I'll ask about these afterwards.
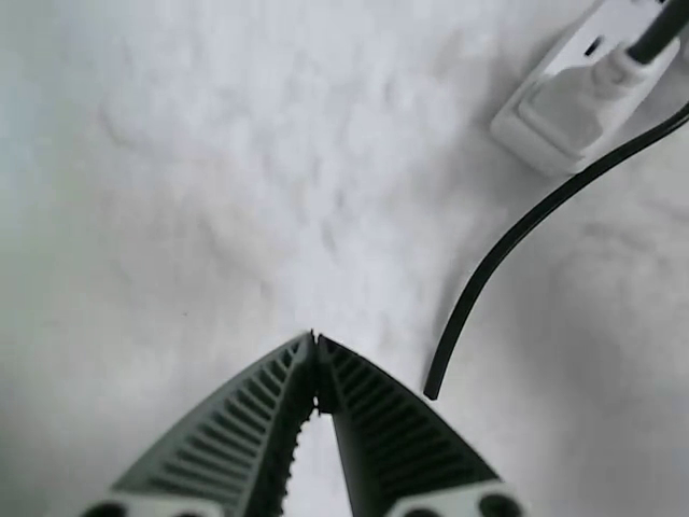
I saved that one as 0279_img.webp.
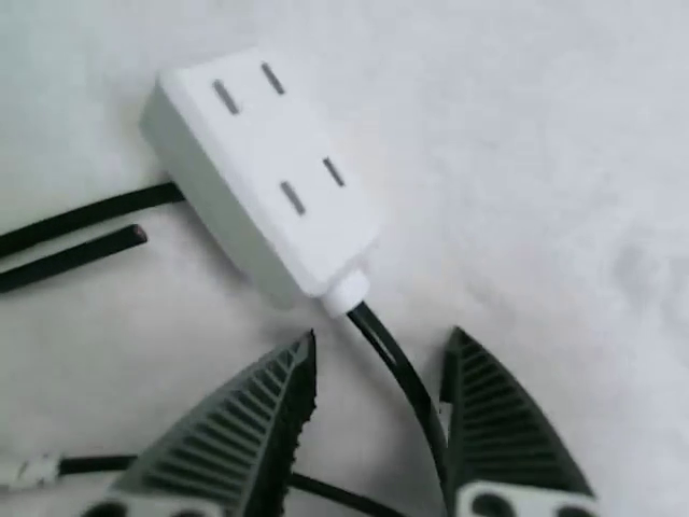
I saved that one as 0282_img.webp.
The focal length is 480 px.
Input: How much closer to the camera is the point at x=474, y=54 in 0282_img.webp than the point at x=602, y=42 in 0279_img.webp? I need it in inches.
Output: 0.8
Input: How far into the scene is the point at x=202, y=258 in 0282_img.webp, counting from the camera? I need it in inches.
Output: 4.7
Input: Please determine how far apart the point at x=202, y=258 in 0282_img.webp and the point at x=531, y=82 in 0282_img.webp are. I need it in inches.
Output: 3.6
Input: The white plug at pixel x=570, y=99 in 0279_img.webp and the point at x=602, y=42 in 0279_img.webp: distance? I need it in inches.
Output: 1.2
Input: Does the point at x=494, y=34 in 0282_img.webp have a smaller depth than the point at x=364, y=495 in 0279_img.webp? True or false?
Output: False
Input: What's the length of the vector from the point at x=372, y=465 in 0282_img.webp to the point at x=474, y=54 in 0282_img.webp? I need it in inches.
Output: 4.2
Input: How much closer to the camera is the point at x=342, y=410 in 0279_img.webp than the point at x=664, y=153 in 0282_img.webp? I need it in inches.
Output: 0.9
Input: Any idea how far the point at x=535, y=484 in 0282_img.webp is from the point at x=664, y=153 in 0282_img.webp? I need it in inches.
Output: 3.5
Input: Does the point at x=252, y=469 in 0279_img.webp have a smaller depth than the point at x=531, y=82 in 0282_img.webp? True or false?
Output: True
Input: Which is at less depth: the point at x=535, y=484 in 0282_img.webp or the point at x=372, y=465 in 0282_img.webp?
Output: point at x=535, y=484 in 0282_img.webp
